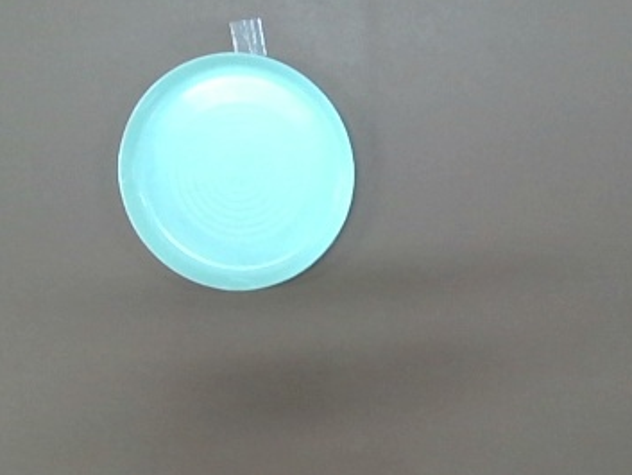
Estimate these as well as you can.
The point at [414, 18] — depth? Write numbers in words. Fifty-four centimetres.
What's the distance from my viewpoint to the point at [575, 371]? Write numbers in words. Fifty-eight centimetres.
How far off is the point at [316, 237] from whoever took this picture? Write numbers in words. Fifty-six centimetres.
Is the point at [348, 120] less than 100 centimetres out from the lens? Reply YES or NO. YES.
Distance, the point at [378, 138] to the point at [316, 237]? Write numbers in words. Nine centimetres.
